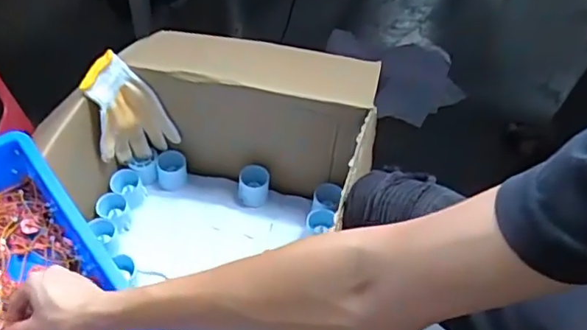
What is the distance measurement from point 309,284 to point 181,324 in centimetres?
12.5

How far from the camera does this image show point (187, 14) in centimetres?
140.1

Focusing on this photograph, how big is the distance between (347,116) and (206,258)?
0.322 metres

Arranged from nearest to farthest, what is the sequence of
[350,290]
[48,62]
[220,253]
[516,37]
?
[350,290] → [220,253] → [48,62] → [516,37]

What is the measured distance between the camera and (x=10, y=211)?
612 millimetres

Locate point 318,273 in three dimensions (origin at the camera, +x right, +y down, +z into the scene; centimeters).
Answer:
(1.6, 7.5, 36.4)

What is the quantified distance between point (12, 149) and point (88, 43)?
71.1 cm

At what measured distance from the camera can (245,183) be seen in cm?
93.6

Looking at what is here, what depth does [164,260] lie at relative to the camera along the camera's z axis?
0.863 meters

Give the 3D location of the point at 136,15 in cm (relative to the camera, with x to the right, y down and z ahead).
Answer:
(-37.6, -34.6, 130.8)

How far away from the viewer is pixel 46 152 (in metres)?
0.783

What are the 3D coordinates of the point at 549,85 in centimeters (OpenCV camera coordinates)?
(65.7, -19.7, 150.2)

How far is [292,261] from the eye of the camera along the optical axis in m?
0.373

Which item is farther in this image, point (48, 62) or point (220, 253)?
point (48, 62)

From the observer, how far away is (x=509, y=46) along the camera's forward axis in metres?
1.723

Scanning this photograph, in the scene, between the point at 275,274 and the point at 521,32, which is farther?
the point at 521,32

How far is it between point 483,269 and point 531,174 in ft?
0.188

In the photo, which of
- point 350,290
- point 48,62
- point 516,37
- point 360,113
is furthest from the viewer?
point 516,37

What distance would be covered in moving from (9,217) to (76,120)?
0.701 feet

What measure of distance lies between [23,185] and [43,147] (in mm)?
173

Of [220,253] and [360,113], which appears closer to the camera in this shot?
[360,113]

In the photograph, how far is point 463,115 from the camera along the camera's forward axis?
144.2cm

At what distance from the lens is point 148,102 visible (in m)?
0.848
